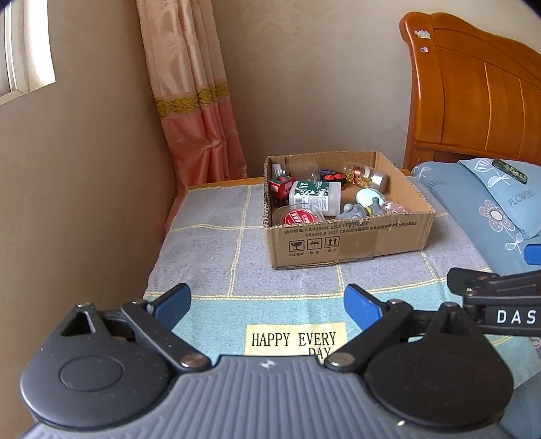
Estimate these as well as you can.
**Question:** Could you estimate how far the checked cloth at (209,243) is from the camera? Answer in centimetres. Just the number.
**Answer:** 41.9

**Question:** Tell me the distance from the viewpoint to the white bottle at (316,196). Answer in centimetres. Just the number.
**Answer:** 39.4

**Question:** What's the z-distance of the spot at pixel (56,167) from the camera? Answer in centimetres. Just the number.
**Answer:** 36.1

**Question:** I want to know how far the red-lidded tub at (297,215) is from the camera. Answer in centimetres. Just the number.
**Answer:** 36.8

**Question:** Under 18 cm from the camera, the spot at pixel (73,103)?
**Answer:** No

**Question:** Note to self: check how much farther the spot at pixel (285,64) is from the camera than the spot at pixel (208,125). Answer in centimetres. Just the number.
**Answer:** 12.5

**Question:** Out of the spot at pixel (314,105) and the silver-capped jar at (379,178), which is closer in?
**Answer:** silver-capped jar at (379,178)

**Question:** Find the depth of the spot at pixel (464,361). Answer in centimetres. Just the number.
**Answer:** 4.7

